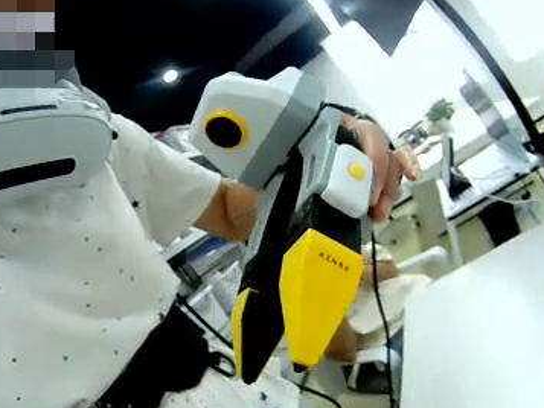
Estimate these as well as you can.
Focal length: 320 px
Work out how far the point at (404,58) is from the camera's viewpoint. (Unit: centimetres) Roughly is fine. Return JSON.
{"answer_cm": 365}
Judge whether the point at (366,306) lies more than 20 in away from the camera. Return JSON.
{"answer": true}
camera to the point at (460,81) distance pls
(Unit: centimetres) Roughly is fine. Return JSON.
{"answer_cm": 70}
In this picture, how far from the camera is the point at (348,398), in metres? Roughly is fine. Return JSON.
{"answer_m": 1.13}
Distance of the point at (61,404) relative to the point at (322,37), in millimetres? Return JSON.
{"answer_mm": 4583}
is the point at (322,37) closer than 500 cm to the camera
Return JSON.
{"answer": true}
